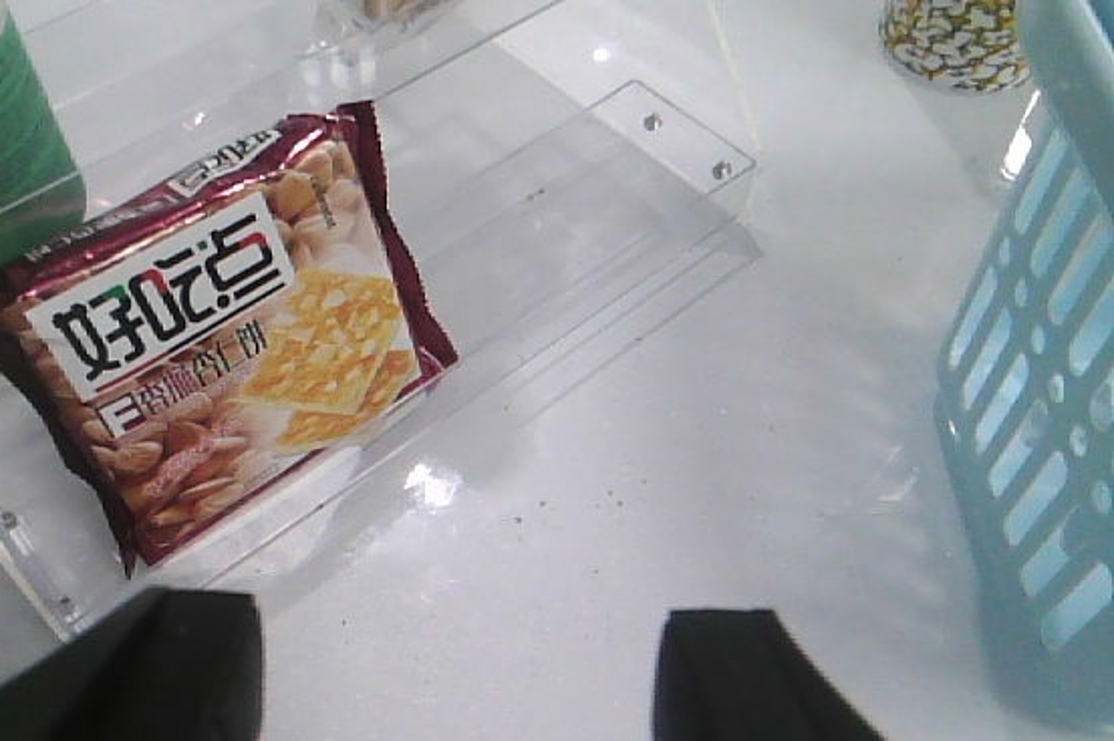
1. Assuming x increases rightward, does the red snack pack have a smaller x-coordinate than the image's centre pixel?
Yes
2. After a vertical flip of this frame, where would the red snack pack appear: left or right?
Left
